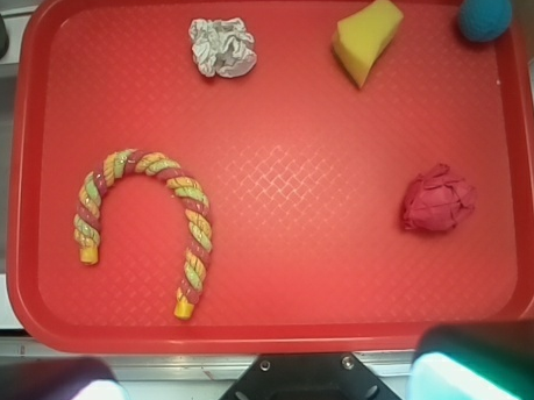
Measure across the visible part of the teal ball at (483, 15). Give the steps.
Real size ≈ 3.9 cm
Edges: (458, 15), (511, 15)
Size in the image = 511 - 458 = 53 px
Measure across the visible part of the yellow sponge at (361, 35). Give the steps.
Real size ≈ 3.9 cm
Edges: (339, 21), (383, 49)
Size in the image = sqrt((383 - 339)^2 + (49 - 21)^2) = 52 px
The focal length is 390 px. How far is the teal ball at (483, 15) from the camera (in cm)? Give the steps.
Depth = focal length * real size / size in the image = 390 * 3.9 / 53 = 28.7 cm
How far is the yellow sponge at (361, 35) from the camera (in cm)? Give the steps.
Depth = focal length * real size / size in the image = 390 * 3.9 / 52 = 29.2 cm
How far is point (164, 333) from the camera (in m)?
0.281
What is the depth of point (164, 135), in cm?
30.0
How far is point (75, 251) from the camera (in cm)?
29.2
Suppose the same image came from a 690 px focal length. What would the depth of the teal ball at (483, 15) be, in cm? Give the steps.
Depth = focal length * real size / size in the image = 690 * 3.9 / 53 = 50.8 cm
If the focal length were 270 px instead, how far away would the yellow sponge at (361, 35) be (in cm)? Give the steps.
Depth = focal length * real size / size in the image = 270 * 3.9 / 52 = 20.2 cm
